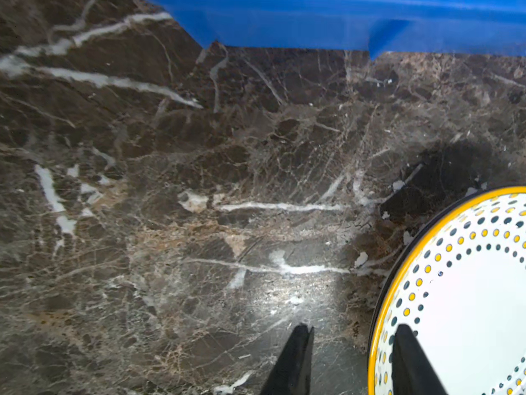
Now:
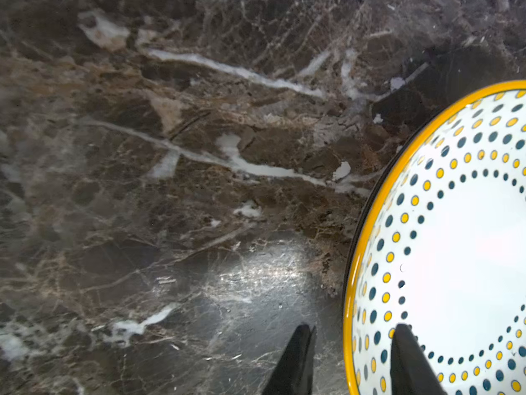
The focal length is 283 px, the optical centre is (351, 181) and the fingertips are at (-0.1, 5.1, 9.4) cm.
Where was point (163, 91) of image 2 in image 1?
[232, 231]
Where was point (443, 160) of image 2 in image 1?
[452, 239]
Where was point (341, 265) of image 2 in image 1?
[367, 329]
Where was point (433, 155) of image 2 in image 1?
[443, 236]
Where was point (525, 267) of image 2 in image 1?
out of view
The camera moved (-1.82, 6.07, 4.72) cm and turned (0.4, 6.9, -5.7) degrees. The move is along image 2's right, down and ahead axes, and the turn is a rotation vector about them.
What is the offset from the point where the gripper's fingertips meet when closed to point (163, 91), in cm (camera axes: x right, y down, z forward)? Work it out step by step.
Same point in image 1: (232, 231)
Lens distortion: small, but non-square pixels can throw off triangulation
Depth by eye ≈ 12.8 cm
Right of the camera ≈ -8.5 cm
Down from the camera ≈ -3.8 cm
From the fingertips = (right, down, depth) − fingertips = (-8.5, -3.8, 12.8) − (-0.1, 5.1, 9.4) = (-8.4, -8.9, 3.4) cm
If I closed now, would that point be between the fingertips? no
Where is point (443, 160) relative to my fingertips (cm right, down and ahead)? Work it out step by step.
Same point in image 1: (452, 239)
Lens distortion: small, but non-square pixels can throw off triangulation
Depth by eye ≈ 15.7 cm
Right of the camera = (x − centre x) × depth / focal length = (443 − 351) × 15.7 / 283 = 5.1 cm
Down from the camera = (y − centre y) × depth / focal length = (160 − 181) × 15.7 / 283 = -1.2 cm
From the fingertips = (right, down, depth) − fingertips = (5.1, -1.2, 15.7) − (-0.1, 5.1, 9.4) = (5.2, -6.3, 6.3) cm
If I closed now, would that point be between the fingertips? no
